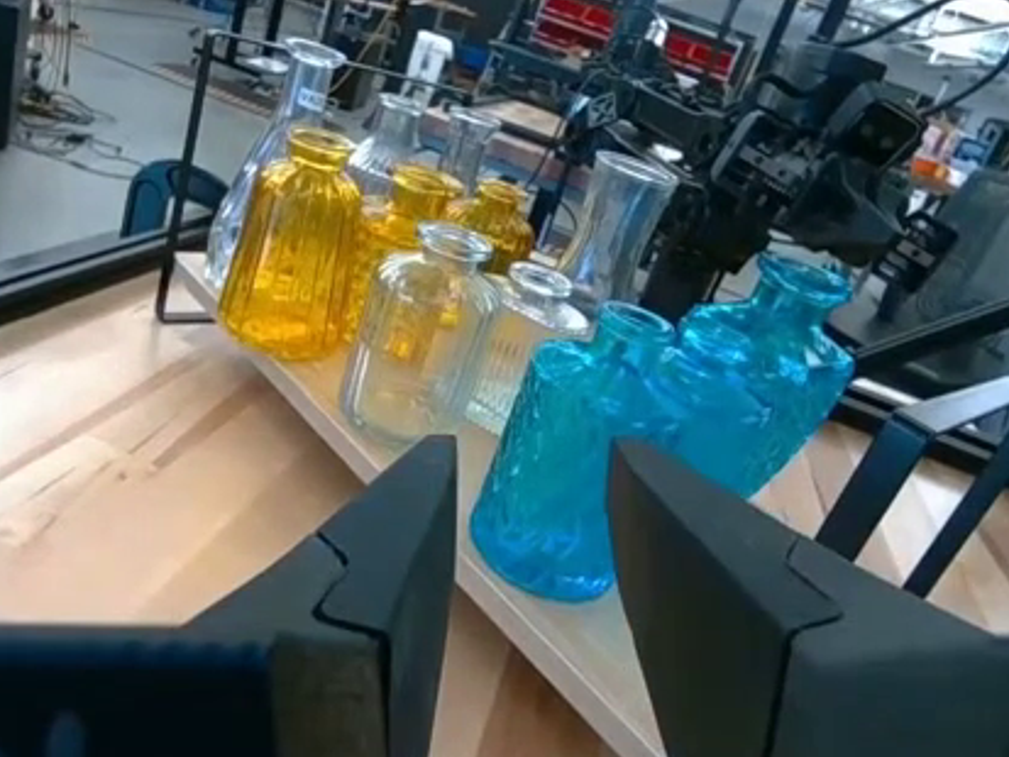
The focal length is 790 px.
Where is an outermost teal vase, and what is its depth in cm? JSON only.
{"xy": [582, 401], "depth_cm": 28.7}
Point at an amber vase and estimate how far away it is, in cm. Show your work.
Position in the image: (289, 274)
Edges: (270, 356), (334, 135)
Size in pixels = sqrt((334 - 270)**2 + (356 - 135)**2) = 230 px
Physical size ~ 11.6 cm
Depth = focal length * physical size / size in pixels = 790 * 11.6 / 230 = 39.8 cm
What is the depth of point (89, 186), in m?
3.166
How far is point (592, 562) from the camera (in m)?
0.306
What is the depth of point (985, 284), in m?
2.392
